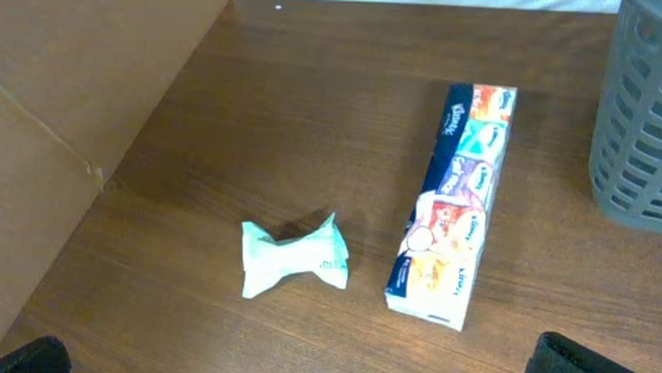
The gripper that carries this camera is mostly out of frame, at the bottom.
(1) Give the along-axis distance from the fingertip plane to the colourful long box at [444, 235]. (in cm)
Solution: 29.7 centimeters
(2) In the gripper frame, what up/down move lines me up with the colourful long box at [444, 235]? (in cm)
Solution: 14.3 centimeters down
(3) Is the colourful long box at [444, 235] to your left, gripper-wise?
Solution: no
